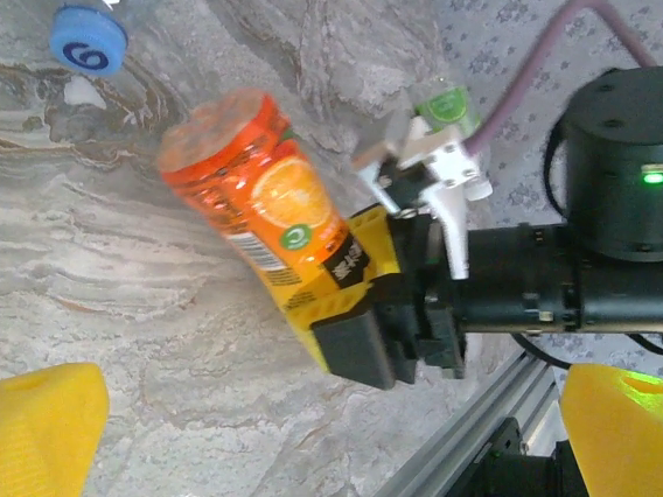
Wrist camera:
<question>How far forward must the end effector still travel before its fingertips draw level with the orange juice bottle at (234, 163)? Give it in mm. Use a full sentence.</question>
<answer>In the gripper's forward direction, the gap from the tips to the orange juice bottle at (234, 163) measures 119 mm.</answer>
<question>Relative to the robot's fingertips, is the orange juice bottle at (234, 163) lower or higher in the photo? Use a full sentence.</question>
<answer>In the photo, the orange juice bottle at (234, 163) appears higher than the robot's fingertips.</answer>
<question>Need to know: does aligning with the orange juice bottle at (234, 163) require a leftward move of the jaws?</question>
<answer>yes</answer>
